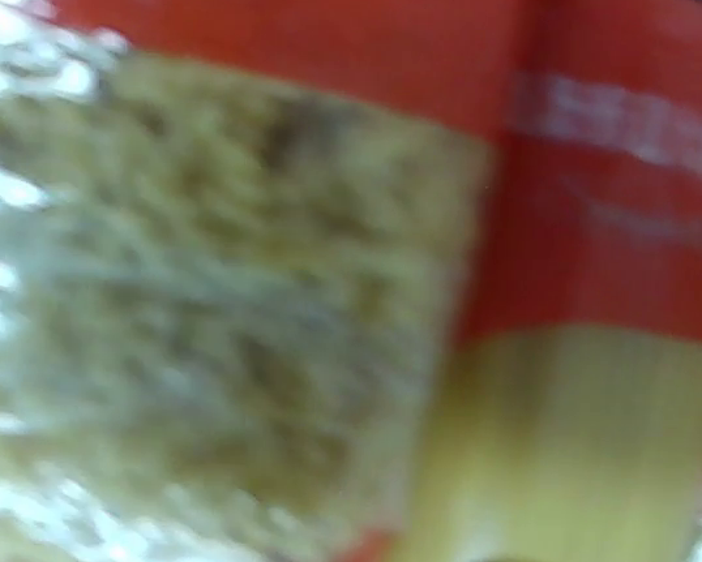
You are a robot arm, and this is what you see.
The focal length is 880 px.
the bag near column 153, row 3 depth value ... 13 centimeters
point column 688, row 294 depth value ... 16 centimeters
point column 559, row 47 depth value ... 15 centimeters
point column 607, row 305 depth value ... 16 centimeters
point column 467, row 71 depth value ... 14 centimeters
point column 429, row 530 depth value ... 16 centimeters
